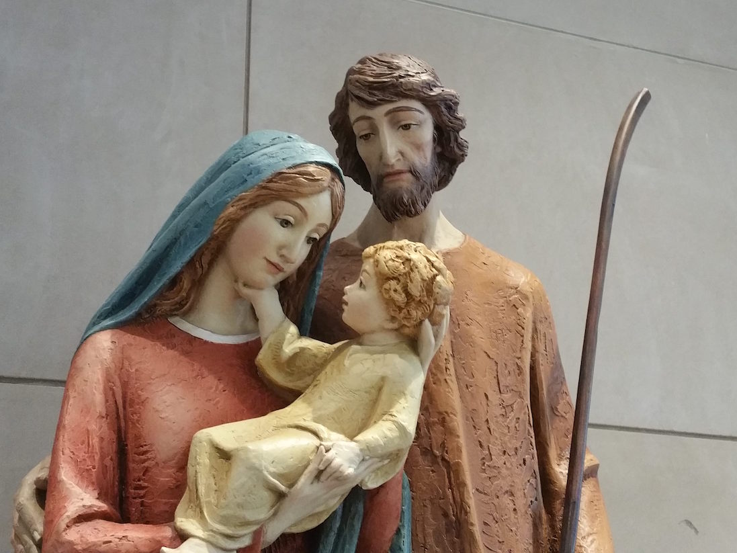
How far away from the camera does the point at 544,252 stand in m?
2.75

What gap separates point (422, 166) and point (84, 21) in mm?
995

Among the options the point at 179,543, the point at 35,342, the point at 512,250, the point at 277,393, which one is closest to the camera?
the point at 179,543

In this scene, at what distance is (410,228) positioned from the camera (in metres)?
1.97

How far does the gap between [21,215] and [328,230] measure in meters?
0.94

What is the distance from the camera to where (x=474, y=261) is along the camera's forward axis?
1.98m

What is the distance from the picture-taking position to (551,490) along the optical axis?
1.91m

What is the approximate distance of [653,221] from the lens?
2.89m

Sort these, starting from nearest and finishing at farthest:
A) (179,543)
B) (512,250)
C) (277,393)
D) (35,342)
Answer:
(179,543), (277,393), (35,342), (512,250)

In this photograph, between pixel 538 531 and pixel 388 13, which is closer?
pixel 538 531

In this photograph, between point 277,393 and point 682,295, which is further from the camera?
point 682,295

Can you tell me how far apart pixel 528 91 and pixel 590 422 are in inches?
33.6

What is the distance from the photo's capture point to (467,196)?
8.90 feet

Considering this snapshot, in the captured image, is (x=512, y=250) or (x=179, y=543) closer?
(x=179, y=543)

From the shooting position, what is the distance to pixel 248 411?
63.0 inches

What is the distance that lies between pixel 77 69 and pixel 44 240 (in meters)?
0.40

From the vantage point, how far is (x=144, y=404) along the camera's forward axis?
1.54 meters

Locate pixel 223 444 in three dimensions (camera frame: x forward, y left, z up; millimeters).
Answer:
(1440, 189, -219)

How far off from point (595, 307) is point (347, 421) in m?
0.54

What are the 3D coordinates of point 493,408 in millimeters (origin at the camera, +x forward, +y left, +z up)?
(1846, -209, -221)

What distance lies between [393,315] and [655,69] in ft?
5.80

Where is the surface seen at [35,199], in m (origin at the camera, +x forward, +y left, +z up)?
(2.33, 0.70, 0.16)

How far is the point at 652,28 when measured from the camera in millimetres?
3047
